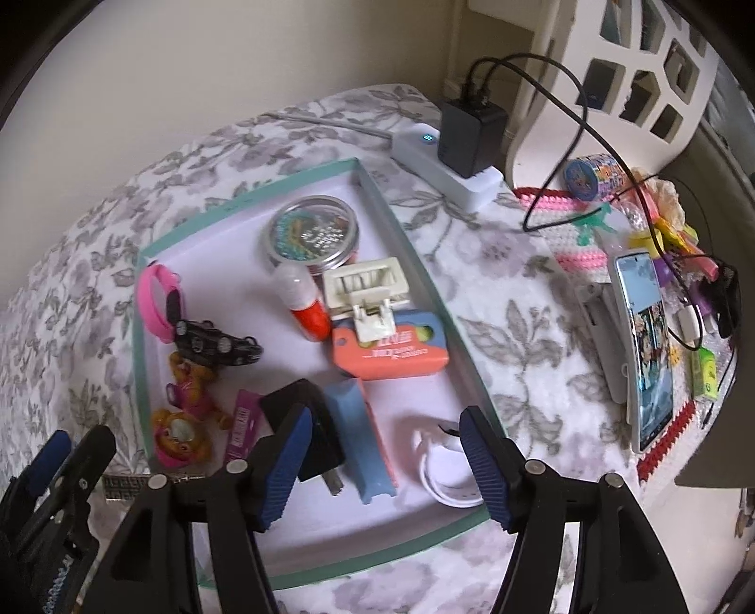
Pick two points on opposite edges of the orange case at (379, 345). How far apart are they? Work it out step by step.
Actual size ≈ 7.0 cm
Edge pixels: (332, 351), (445, 339)
Size in the image = √((445 − 332)² + (351 − 339)²) = 114 px
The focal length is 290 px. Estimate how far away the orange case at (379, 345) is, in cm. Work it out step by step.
Distance = focal length × actual size ÷ size in the image = 290 × 7.0 ÷ 114 = 17.8 cm
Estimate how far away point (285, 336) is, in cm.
20.1
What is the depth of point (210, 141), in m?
0.304
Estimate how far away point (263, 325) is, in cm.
20.5
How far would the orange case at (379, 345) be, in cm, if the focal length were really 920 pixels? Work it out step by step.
Distance = focal length × actual size ÷ size in the image = 920 × 7.0 ÷ 114 = 56.5 cm
